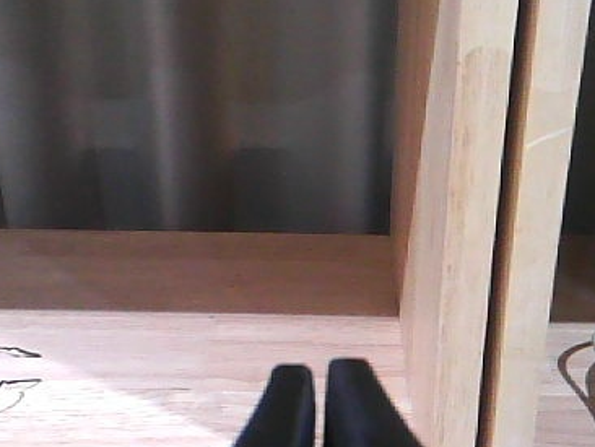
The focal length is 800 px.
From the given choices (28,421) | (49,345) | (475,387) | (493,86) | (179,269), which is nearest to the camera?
(493,86)

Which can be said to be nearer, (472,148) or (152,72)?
(472,148)

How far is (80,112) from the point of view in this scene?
25.68 inches

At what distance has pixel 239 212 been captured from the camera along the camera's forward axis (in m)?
0.68

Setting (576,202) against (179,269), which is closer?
(179,269)

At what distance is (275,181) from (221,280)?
159 mm

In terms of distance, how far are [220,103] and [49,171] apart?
0.502 ft

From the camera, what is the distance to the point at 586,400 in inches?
16.27

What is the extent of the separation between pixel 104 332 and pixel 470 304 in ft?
0.84

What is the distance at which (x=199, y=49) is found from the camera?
0.62 metres

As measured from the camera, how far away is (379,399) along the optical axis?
0.10 metres

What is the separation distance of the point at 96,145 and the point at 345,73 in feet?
0.69

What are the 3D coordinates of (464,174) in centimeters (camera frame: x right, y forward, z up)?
(5.6, 27.2, 1.6)

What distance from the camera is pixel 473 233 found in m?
0.28

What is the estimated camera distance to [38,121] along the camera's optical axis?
65.1cm

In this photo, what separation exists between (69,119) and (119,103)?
0.144 feet

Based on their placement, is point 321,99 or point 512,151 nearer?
point 512,151

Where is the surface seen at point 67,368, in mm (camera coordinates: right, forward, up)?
(-124, 441, -78)

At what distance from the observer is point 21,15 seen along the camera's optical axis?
2.023 feet

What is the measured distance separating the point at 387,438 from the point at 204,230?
59.1cm

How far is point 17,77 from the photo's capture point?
633 mm

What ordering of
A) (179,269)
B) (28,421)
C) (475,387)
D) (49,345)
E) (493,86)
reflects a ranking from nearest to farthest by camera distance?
(493,86)
(475,387)
(28,421)
(49,345)
(179,269)

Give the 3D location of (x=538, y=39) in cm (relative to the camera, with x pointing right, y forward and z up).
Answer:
(7.7, 25.6, 5.9)
